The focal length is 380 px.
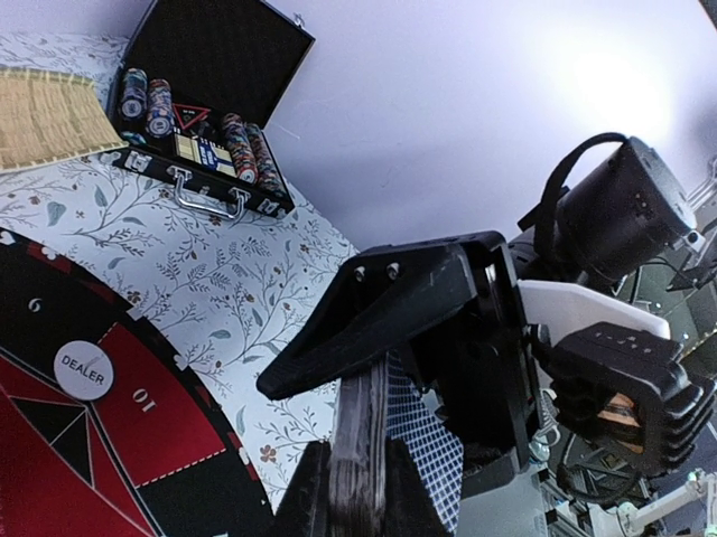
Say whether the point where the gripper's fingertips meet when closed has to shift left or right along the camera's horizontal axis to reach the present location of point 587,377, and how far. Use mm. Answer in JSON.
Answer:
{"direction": "right", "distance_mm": 72}

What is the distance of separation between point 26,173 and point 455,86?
665 mm

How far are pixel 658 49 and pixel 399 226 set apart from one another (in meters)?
0.670

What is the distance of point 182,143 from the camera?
460 millimetres

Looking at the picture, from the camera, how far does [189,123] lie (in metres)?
0.509

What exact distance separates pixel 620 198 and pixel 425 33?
0.593 metres

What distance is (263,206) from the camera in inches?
21.11

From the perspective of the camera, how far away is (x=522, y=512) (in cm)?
53.9

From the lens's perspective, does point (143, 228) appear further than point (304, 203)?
No

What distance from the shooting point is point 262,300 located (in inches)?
17.15

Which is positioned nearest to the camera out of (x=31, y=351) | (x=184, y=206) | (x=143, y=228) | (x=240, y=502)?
(x=31, y=351)

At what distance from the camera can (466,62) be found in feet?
1.998

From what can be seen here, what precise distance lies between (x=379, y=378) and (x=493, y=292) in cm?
5.5

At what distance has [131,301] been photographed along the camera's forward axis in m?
0.298

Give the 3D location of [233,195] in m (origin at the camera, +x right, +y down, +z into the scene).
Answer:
(-0.163, -0.091, 0.487)

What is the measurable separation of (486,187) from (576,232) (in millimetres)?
578

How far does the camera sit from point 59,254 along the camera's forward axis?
0.847ft

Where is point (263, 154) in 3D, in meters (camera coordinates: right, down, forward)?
(-0.147, -0.174, 0.585)

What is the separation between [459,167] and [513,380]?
62.7 centimetres

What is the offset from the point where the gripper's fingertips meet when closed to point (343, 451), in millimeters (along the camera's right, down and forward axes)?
(-3, -8, -12)

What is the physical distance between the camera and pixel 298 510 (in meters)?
0.060

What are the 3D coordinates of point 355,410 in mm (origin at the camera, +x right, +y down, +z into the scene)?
(0, 39, 96)

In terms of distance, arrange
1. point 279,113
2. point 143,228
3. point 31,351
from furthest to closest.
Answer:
point 279,113
point 143,228
point 31,351

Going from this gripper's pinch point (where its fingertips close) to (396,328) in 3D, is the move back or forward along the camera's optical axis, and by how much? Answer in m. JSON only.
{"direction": "forward", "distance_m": 0.023}

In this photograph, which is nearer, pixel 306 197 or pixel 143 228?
pixel 143 228

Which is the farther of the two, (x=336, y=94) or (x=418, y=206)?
(x=418, y=206)

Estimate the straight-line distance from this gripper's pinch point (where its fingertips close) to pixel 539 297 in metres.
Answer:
0.091
